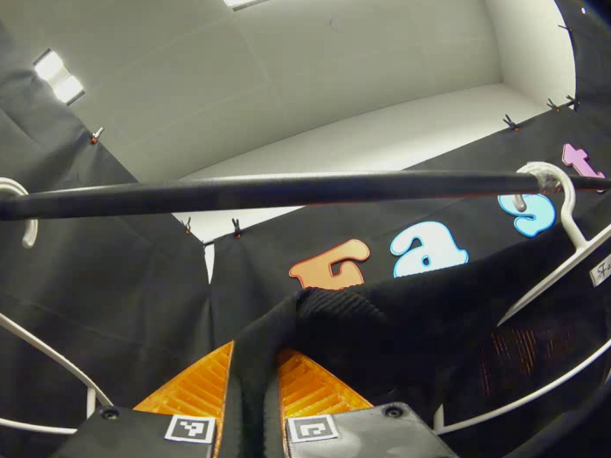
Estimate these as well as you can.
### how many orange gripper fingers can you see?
there are two orange fingers.

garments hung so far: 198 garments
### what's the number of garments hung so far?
198 garments

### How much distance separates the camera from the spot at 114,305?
From the look of it, the spot at 114,305 is 51 centimetres from the camera.

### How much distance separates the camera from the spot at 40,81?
Looking through the camera, the spot at 40,81 is about 37 centimetres away.

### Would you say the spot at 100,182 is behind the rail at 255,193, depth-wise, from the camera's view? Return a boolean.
true

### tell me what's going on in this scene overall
a gripper with orange ribbed fingers is holding dark cloth, with a dark bar and white hangers just above it. behind that are black curtains with colourful letters on them, and a pale ceiling with lights is overhead.

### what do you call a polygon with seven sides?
a seven-sided polygon is called a heptagon.

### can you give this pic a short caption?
a gripper pinches some black fabric beneath a dark rail with white hangers on it.

